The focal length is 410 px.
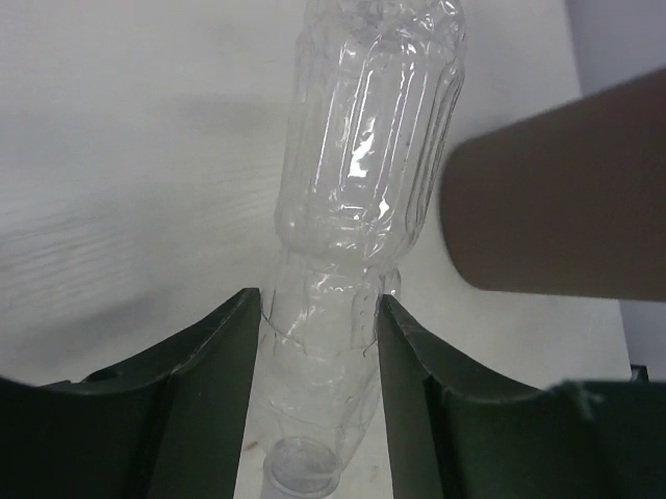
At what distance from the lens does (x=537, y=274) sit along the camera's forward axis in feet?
1.029

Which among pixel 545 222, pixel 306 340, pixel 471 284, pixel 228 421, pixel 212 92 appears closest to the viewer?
pixel 228 421

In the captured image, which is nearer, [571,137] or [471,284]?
[571,137]

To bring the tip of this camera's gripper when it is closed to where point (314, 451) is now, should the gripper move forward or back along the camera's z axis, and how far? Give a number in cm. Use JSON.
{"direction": "forward", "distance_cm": 1.8}

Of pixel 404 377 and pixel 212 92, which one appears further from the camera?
pixel 212 92

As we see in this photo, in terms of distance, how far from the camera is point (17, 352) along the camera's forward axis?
169 millimetres

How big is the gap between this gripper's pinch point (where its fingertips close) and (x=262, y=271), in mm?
106

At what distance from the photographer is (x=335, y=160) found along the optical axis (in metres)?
0.134

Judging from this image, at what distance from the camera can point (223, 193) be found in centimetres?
23.5

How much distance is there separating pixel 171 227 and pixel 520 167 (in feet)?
0.799

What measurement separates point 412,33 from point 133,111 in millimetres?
148

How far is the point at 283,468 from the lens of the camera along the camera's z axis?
171 millimetres

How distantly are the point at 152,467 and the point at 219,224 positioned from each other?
17.9 cm

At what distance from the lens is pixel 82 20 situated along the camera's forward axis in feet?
0.629

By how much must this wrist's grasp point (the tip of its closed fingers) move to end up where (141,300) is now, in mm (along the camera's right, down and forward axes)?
(-89, 6, 53)

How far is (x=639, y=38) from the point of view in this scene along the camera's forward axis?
0.650 metres

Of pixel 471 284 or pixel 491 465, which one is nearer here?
pixel 491 465

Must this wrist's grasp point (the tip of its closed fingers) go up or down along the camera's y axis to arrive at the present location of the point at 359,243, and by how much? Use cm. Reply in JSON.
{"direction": "up", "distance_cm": 2.1}

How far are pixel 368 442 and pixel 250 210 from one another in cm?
19.1

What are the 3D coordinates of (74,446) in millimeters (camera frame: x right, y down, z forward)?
(-30, 23, 48)

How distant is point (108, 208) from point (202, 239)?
0.160 feet

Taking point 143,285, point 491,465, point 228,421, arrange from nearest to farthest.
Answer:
point 491,465 < point 228,421 < point 143,285

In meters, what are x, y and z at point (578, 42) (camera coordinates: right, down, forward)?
(0.431, -0.370, 0.705)

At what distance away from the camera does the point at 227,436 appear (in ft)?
0.339

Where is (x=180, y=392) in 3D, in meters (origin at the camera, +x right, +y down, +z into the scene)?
(-0.026, 0.024, 0.072)

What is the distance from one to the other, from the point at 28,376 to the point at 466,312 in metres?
0.343

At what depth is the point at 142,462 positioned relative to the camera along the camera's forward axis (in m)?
0.061
